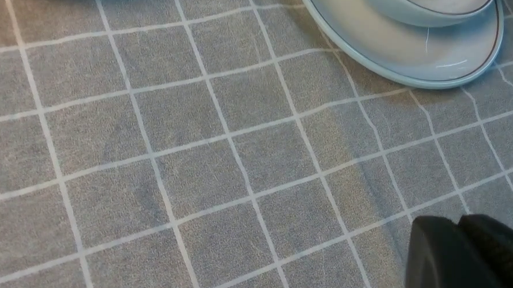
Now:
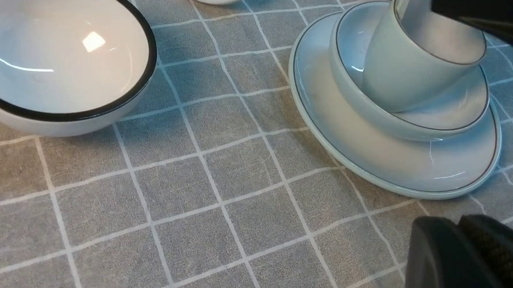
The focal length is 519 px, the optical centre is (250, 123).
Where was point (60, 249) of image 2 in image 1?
[31, 109]
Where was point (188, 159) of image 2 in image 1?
[172, 28]
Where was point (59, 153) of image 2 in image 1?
[30, 7]
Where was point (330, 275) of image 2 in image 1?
[314, 156]
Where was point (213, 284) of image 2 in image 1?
[194, 157]
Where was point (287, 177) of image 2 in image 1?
[277, 55]
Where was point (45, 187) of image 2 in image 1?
[14, 42]
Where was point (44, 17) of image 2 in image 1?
out of view
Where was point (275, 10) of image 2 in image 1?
out of view
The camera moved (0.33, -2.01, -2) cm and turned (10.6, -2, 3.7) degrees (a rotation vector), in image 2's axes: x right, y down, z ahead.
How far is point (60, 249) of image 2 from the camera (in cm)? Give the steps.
Match in image 1: (31, 109)
Lens distortion: small
Without the rotation = (31, 109) rotated by (-10.6, 2, -3.7) degrees = (52, 219)
Shift in y = 219 − 249 = -30 px
Pixels from centre = 219 − 123 = 96 px
Depth = (focal length × move down − pixels from centre × move ahead) / shift = (519 × (-2.01) − 96 × (-2)) / (-30) = (-1043.19 − (-192)) / (-30) = -851.19 / (-30) = 28.4 cm
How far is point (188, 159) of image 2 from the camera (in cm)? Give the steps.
Match in image 1: (172, 28)
Lens distortion: small
Without the rotation = (172, 28) rotated by (-10.6, 2, -3.7) degrees = (189, 130)
Shift in y = 130 − 159 = -29 px
Pixels from centre = 130 − 123 = 7 px
Depth = (focal length × move down − pixels from centre × move ahead) / shift = (519 × (-2.01) − 7 × (-2)) / (-29) = (-1043.19 − (-14)) / (-29) = -1029.19 / (-29) = 35.5 cm
